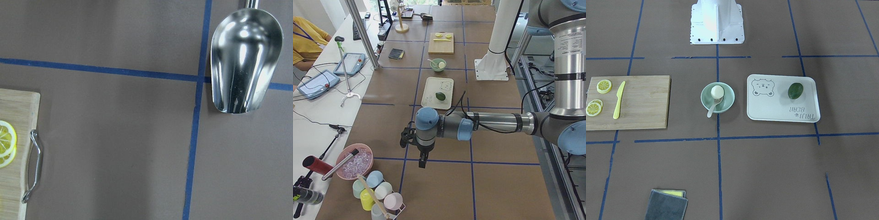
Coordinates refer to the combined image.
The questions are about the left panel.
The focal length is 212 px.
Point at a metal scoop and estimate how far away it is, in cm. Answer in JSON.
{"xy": [245, 59], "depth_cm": 30.1}
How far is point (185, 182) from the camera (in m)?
0.332
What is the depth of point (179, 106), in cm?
33.8
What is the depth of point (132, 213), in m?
0.337
